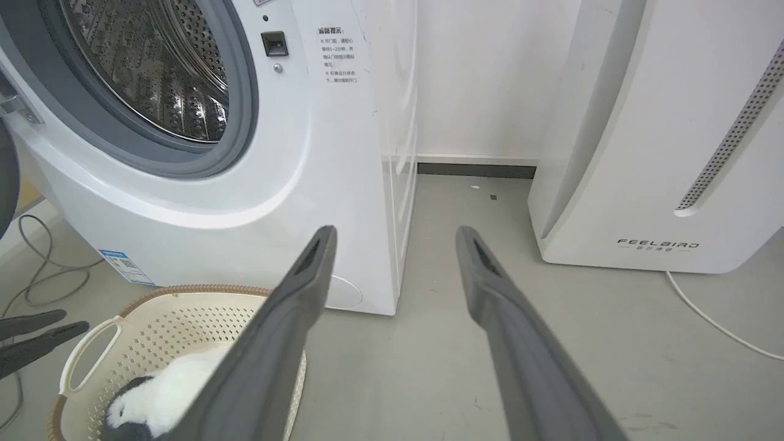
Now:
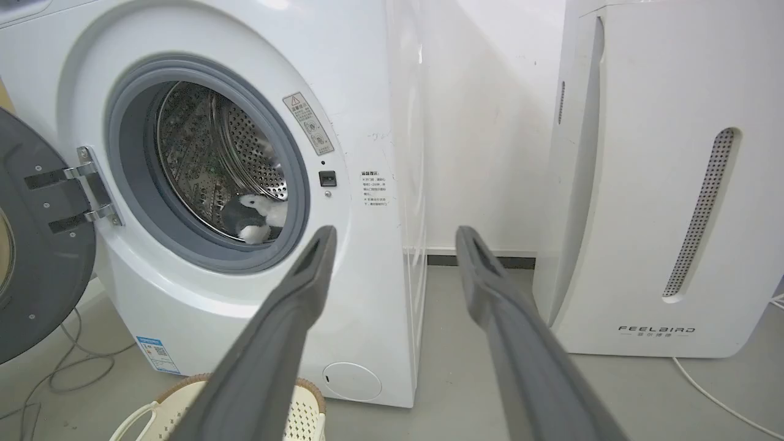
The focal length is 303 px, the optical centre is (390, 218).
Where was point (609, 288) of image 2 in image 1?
[618, 199]
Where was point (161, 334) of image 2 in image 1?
[121, 246]
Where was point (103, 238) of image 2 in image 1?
[21, 139]
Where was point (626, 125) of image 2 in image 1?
out of view
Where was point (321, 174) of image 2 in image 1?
[265, 37]
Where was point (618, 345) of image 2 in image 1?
[612, 258]
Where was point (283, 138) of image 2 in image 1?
out of view
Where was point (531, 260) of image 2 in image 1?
[531, 168]
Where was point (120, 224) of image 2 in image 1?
[37, 121]
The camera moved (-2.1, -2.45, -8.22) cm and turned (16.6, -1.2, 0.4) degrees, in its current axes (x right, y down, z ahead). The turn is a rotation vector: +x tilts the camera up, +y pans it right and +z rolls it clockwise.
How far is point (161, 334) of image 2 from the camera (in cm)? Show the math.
In image 1: (121, 246)
Lens distortion: too large to triangulate
Depth ≈ 60.9 cm
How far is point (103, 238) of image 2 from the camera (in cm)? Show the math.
In image 1: (21, 139)
Lens distortion: too large to triangulate
Depth ≈ 52.0 cm
